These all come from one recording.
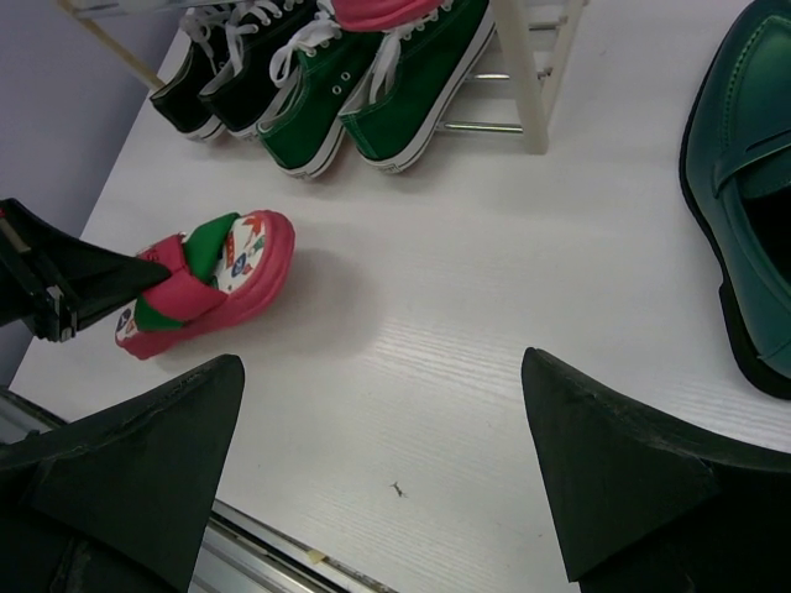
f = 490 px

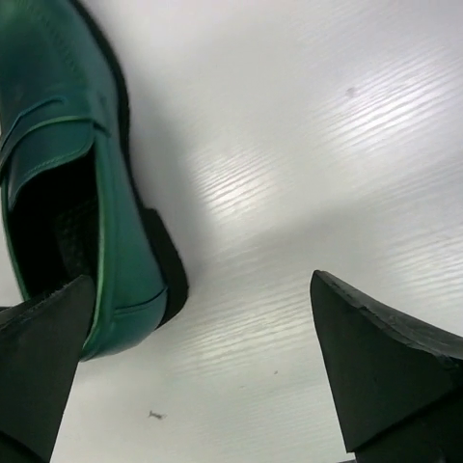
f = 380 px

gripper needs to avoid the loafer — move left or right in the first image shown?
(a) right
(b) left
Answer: (b) left
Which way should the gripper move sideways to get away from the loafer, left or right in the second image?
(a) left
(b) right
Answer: (b) right
